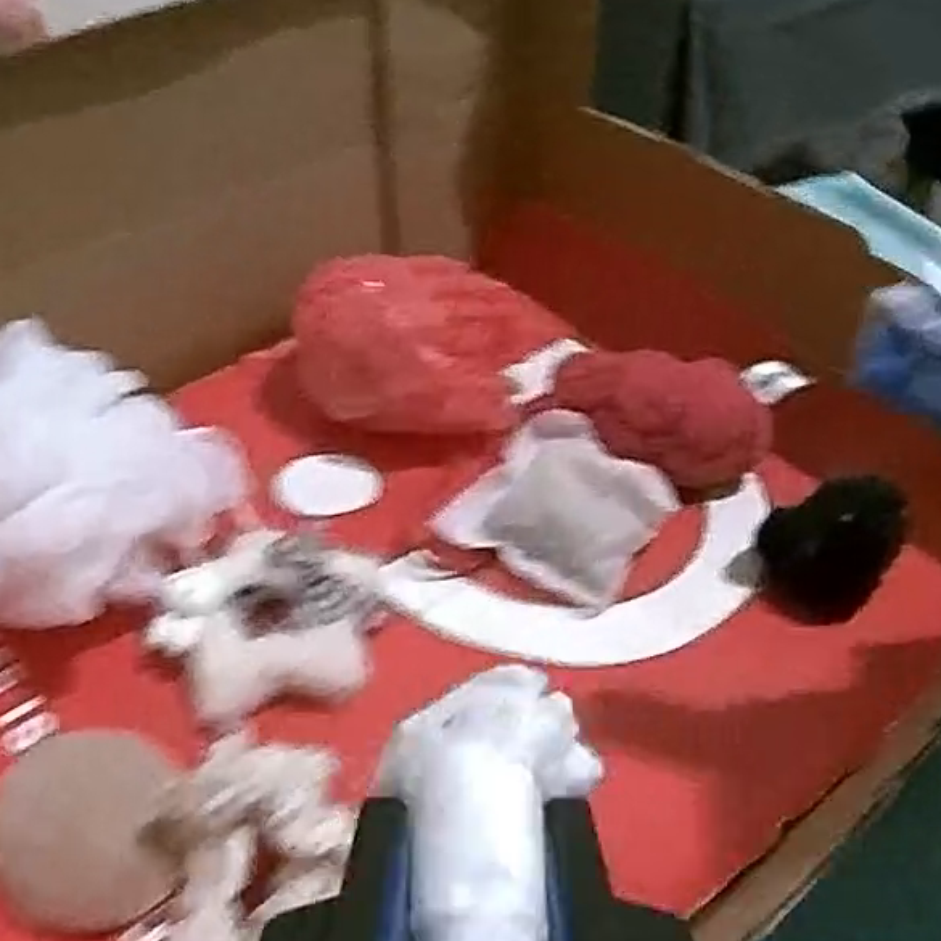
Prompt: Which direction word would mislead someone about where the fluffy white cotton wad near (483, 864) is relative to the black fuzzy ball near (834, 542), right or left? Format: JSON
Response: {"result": "right"}

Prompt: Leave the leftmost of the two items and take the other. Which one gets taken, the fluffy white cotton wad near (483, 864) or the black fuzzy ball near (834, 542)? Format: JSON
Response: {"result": "the black fuzzy ball"}

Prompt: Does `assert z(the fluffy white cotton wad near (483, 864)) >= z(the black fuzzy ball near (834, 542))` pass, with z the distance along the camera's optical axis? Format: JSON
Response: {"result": "no"}

